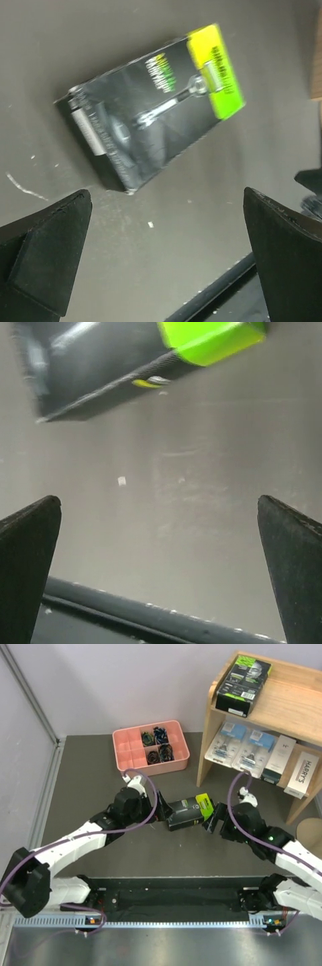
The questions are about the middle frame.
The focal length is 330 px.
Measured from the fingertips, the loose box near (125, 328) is 13 centimetres away.
